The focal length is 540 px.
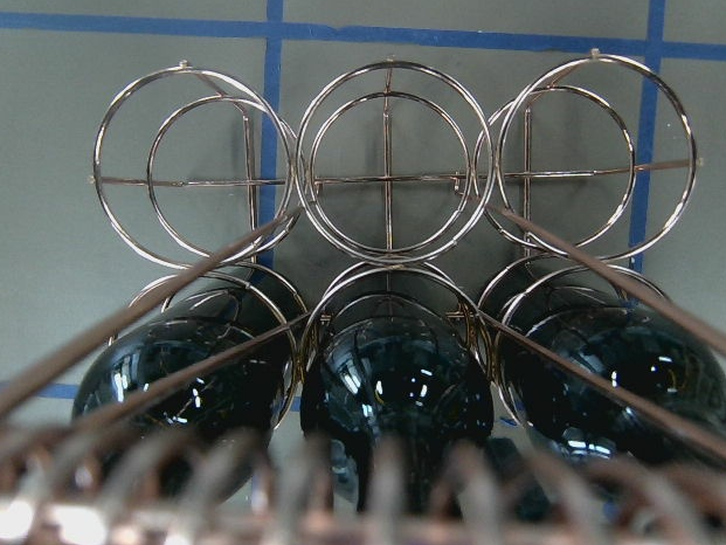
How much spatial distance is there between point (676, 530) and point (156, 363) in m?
0.161

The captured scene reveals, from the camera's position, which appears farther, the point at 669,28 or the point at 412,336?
the point at 669,28

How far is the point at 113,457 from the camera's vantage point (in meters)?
0.161

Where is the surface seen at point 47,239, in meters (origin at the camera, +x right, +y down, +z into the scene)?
(-0.205, -0.022, 0.353)

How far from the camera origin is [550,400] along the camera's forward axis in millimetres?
201

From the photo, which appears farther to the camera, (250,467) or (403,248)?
(403,248)

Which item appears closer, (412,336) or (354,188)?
(412,336)

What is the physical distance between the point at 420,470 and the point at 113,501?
82 millimetres

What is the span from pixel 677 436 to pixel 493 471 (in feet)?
0.195

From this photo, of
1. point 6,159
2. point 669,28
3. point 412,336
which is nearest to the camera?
point 412,336

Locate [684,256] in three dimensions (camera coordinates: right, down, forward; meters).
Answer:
(0.206, -0.010, 0.342)

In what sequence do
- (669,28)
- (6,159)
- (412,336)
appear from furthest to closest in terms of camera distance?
(6,159) > (669,28) > (412,336)

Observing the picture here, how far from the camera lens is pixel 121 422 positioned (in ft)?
0.581

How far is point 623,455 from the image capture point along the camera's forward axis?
0.558 ft

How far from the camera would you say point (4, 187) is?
0.350 metres

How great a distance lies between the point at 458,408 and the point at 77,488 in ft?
0.369

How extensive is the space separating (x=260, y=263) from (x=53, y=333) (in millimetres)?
146

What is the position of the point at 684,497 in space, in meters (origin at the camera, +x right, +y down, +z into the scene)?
(0.118, 0.083, 0.196)

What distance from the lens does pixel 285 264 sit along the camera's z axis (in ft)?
1.148

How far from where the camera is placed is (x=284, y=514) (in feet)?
0.394

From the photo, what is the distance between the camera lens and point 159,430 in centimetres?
17.7

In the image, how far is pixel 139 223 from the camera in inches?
13.79

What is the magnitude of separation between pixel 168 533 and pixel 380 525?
0.190 ft
